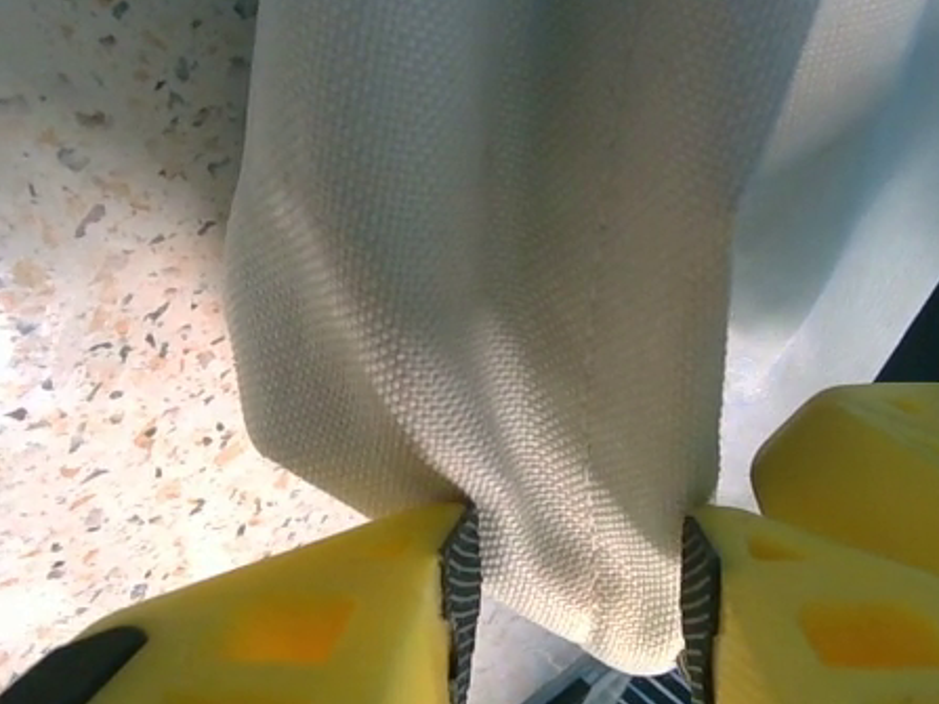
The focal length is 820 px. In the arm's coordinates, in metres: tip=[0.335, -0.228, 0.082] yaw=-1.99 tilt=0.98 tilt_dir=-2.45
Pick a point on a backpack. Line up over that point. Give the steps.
Backpack: at (526, 162)
Spot straight below the gripper: (488, 477)
Gap right in the image ≈ 0.024 m
Gap up in the image ≈ 0.028 m
Image right, in the arm's axes = (cos(yaw), sin(yaw)) = (cos(-1.99), sin(-1.99)) = (-0.407, -0.913)
Image up, in the arm's axes = (-sin(yaw), cos(yaw)) = (0.913, -0.407)
Move = gap right · image right + gap up · image up = 0.024 · (-0.407, -0.913) + 0.028 · (0.913, -0.407) = (0.016, -0.033) m
Target = tip + move = (0.335, -0.228) + (0.016, -0.033) = (0.351, -0.261) m
Distance to move = √(0.016² + (-0.033)²) = 0.037 m
Lined up to begin with (within 0.02 m)? 0.037 ≥ 0.02, so no
